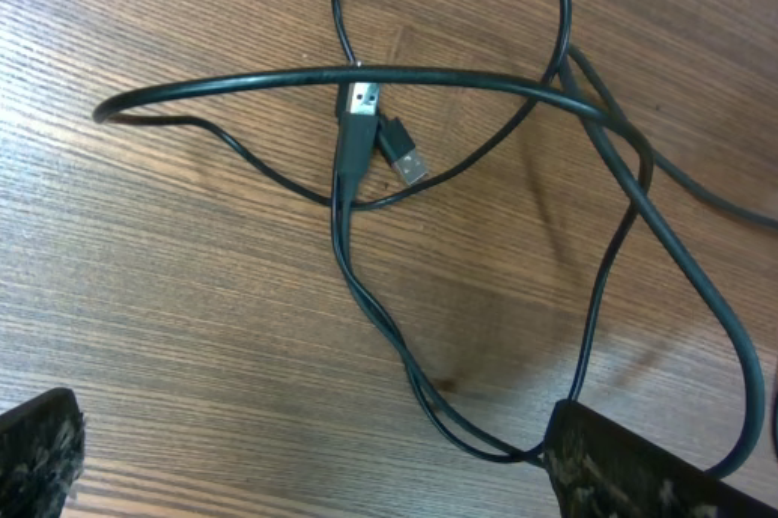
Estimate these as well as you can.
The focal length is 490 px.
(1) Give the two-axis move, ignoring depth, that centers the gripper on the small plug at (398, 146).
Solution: right by 0.034 m, then up by 0.018 m
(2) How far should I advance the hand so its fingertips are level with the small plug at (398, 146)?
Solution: about 0.140 m
